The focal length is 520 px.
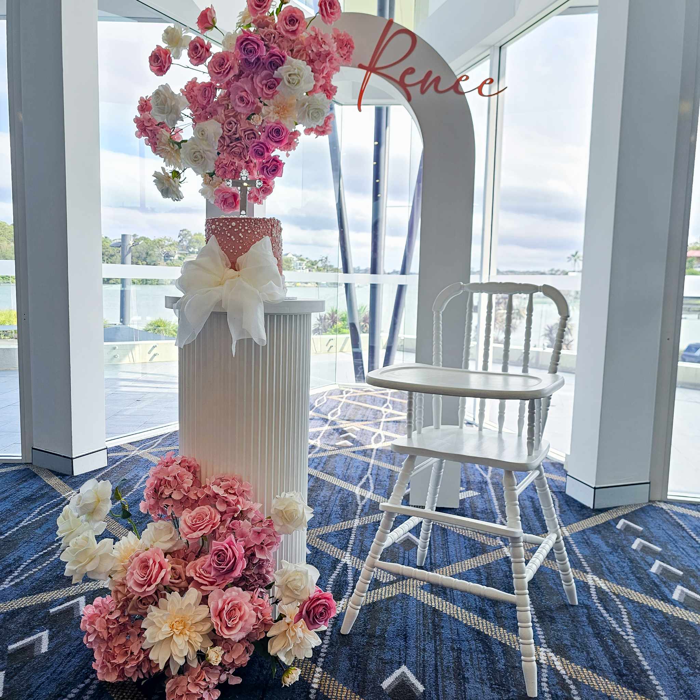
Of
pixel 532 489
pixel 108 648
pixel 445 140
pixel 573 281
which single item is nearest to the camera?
pixel 108 648

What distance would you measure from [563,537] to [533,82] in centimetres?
281

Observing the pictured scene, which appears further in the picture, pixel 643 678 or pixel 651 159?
pixel 651 159

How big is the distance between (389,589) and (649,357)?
5.23 feet

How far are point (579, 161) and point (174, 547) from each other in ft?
9.94

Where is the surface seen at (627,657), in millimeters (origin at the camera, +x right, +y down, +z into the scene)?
(762, 845, 1422)

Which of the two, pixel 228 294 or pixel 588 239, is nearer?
pixel 228 294

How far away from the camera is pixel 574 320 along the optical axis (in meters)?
3.15

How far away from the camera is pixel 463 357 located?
1.89 m

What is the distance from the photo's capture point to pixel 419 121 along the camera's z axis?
2.17 meters

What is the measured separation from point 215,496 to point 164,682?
467 mm

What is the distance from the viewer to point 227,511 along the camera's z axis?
1.31 meters

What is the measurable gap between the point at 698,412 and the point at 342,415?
7.67 ft

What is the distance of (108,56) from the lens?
2857 millimetres

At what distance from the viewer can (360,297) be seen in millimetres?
5023

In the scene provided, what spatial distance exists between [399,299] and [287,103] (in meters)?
3.68

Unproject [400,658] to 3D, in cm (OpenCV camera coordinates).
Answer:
(14, 83, 138)

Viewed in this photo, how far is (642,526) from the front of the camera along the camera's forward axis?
7.27ft

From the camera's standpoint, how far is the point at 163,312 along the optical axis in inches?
131

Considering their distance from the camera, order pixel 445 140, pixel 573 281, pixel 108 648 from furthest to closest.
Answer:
pixel 573 281 > pixel 445 140 > pixel 108 648

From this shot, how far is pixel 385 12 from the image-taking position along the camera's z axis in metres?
3.62

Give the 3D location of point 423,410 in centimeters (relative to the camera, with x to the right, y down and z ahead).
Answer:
(34, 28, 240)

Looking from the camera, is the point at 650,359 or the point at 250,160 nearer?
the point at 250,160
